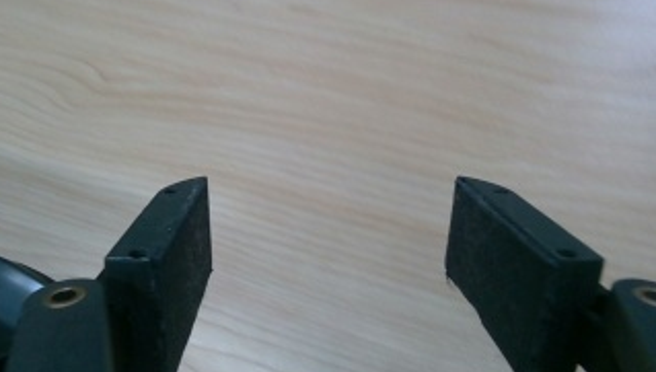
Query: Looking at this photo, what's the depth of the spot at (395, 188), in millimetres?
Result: ~199 millimetres
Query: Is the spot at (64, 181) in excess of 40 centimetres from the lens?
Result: no
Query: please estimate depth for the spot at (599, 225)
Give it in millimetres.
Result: ~186 millimetres
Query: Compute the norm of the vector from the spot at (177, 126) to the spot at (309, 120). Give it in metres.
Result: ~0.068 metres
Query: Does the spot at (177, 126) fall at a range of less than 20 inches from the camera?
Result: yes
